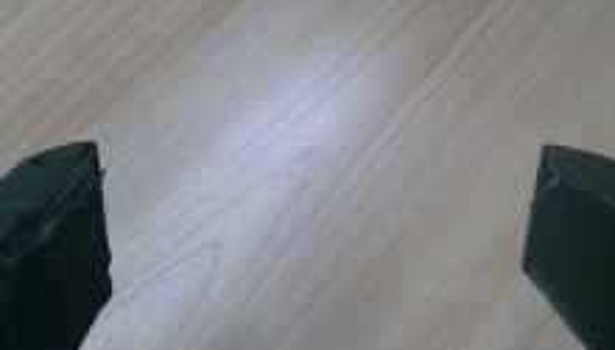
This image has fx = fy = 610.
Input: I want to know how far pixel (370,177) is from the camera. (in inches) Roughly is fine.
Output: 7 inches
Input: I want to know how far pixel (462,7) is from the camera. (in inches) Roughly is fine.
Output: 8 inches
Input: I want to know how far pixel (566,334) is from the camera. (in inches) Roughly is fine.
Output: 7 inches
